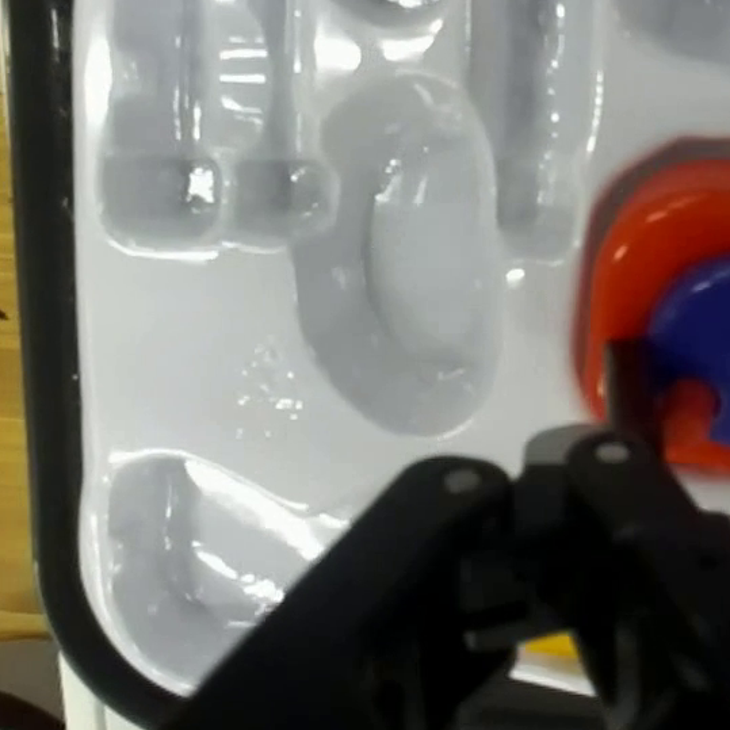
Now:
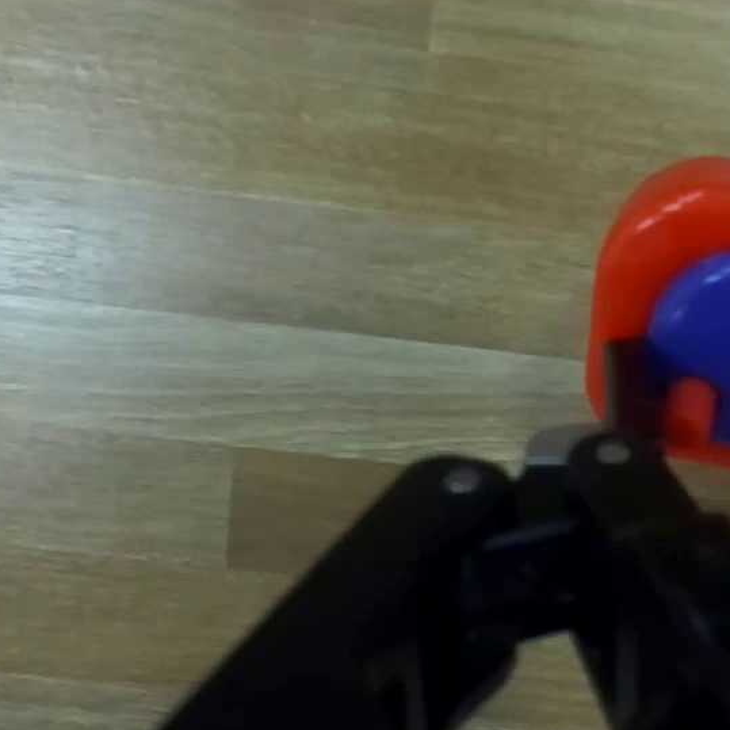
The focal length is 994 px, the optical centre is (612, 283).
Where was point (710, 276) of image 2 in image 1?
moved
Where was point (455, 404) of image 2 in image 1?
out of view
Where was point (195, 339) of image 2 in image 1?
out of view
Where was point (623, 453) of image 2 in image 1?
on the gripper
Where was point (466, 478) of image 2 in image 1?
on the gripper
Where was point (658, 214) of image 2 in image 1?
moved
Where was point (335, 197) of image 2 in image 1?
out of view
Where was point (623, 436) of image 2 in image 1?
on the gripper
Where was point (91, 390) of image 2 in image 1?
out of view
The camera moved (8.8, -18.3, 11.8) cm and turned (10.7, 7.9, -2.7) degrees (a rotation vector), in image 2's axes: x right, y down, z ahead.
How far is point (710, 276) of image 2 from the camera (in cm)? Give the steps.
Match in image 1: it moved, so can't triangulate
Depth ~ 16.0 cm
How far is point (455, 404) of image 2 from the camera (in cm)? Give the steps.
Match in image 1: out of view, so can't triangulate
Depth ~ 21.5 cm
